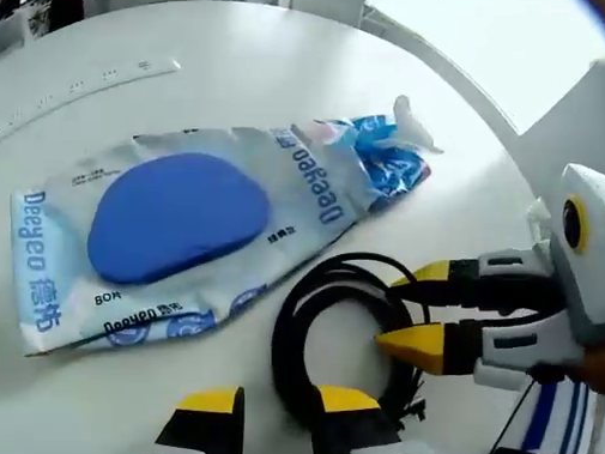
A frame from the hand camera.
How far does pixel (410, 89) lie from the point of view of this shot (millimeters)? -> 425mm
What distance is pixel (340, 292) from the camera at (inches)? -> 6.2in
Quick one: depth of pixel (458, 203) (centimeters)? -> 27.5cm
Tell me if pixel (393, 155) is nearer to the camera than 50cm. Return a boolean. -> true
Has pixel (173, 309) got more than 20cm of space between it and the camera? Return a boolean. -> false
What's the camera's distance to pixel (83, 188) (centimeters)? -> 12.0cm
